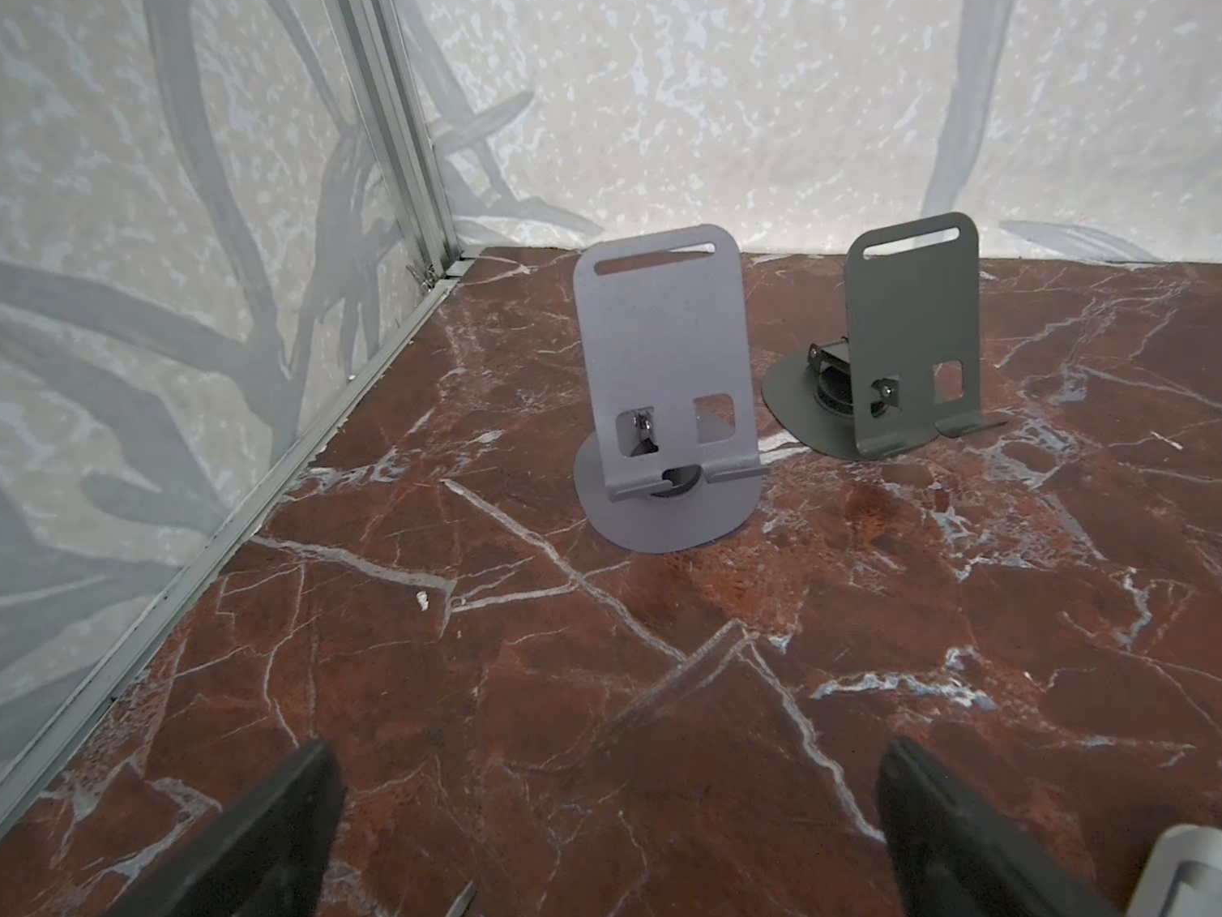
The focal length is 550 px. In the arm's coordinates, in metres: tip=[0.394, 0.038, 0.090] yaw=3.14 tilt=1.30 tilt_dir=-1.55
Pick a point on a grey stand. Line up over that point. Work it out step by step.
Grey stand: pixel (668, 466)
Spot straight below the gripper: (637, 887)
Gap right in the picture ≈ 0.019 m
Gap up in the picture ≈ 0.109 m
Picture right, in the arm's axes = (cos(yaw), sin(yaw)) = (cos(3.14), sin(3.14)) = (-1.000, 0.002)
Picture up, in the arm's axes = (-sin(yaw), cos(yaw)) = (-0.002, -1.000)
Move = gap right · picture right + gap up · picture up = 0.019 · (-1.000, 0.002) + 0.109 · (-0.002, -1.000) = (-0.019, -0.109) m
Goal = tip + move = (0.394, 0.038) + (-0.019, -0.109) = (0.375, -0.071) m
Length of the move = √((-0.019)² + (-0.109)²) = 0.111 m
Lined up before moving (within 0.02 m)? 0.111 ≥ 0.02, so no
